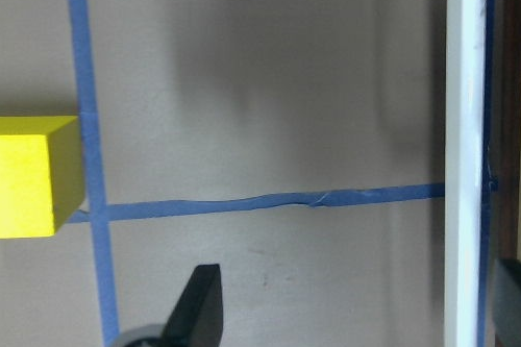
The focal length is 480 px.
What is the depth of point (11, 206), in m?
0.230
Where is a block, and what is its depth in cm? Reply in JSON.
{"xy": [33, 184], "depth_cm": 23.0}
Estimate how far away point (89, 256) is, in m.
0.289
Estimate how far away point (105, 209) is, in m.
0.286
